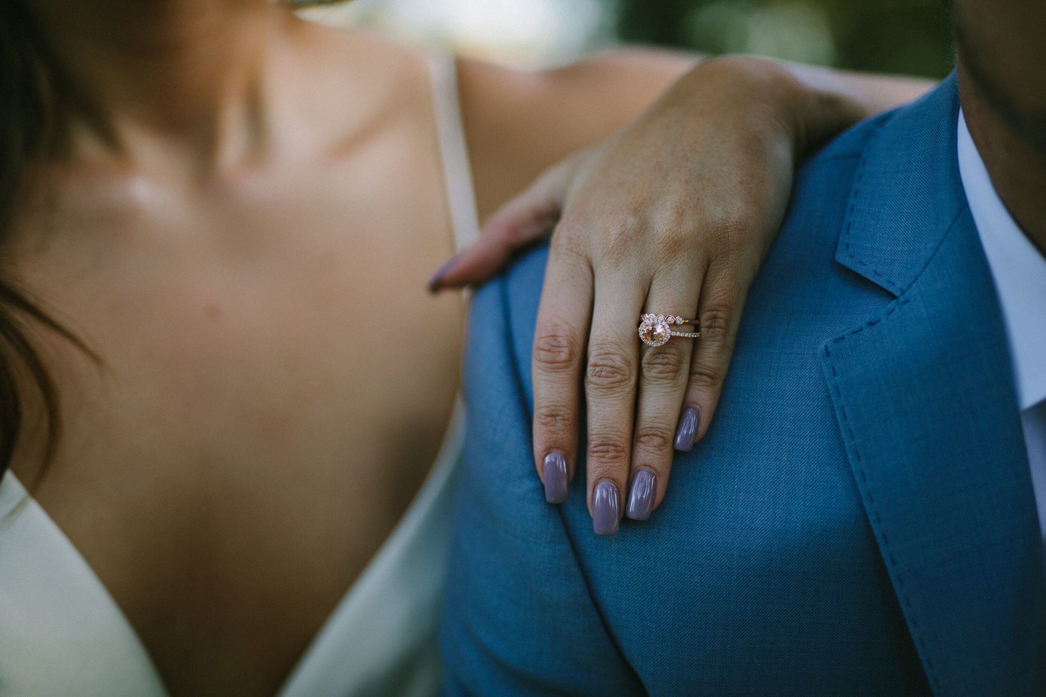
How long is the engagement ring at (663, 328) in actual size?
around 0.8in
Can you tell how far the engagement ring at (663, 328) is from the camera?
around 11.1in
